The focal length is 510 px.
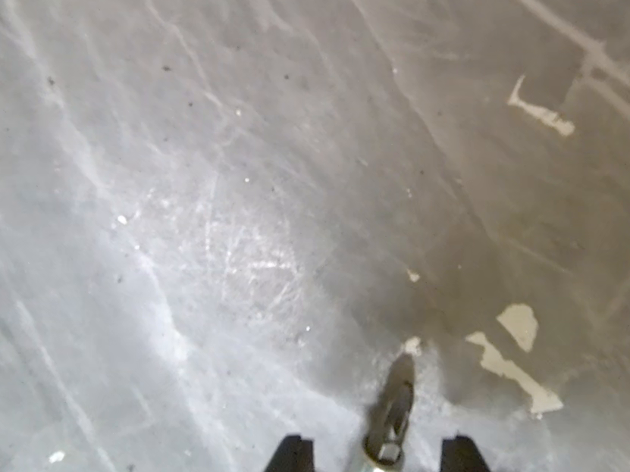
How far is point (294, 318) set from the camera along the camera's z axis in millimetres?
112

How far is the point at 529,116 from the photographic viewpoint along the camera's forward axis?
0.087 meters

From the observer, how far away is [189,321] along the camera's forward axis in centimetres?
11.8

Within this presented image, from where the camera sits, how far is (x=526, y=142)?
89mm

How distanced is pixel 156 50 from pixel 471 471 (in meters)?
0.088

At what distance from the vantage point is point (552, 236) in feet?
0.310

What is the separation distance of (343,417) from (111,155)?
0.236ft

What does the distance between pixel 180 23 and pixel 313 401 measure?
7.9cm

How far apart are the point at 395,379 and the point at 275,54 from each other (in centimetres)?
6.8

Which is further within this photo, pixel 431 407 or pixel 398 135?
pixel 431 407

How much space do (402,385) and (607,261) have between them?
4.8cm

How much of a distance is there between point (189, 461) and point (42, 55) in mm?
91

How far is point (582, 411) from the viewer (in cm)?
10.7

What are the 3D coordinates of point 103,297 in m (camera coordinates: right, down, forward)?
(-0.046, 0.012, 0.120)

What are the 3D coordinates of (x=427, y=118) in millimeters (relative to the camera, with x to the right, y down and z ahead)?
(21, -20, 91)

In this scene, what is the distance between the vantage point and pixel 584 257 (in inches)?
3.73

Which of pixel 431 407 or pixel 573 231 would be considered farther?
pixel 431 407

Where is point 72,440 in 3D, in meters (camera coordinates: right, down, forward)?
(-0.058, 0.045, 0.138)

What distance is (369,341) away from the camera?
0.364ft

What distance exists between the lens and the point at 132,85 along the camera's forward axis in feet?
0.328
